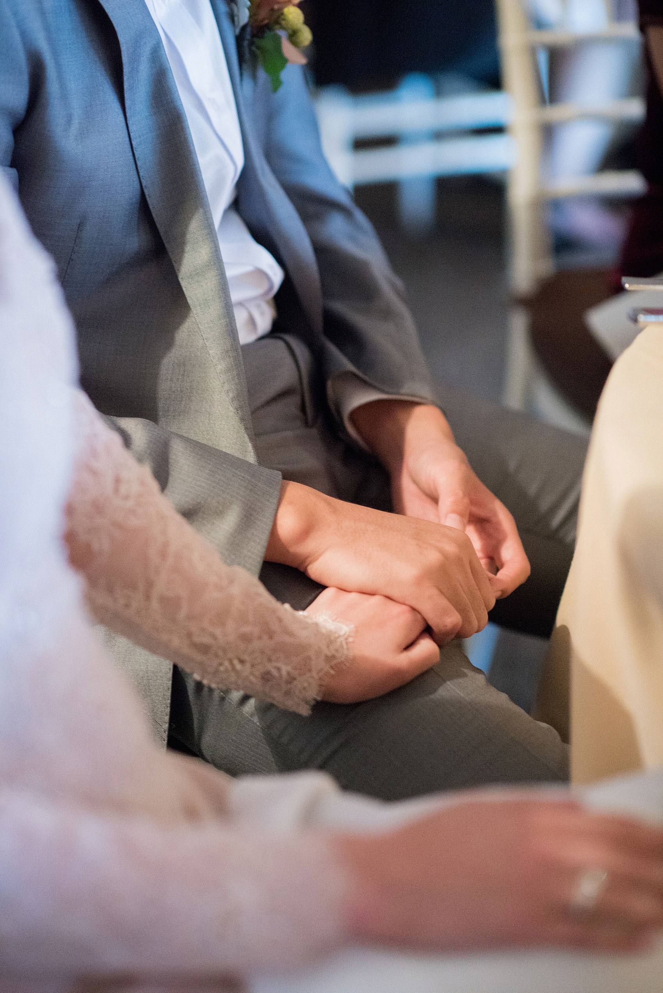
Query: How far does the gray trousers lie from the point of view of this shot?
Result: The depth is 69.7 cm.
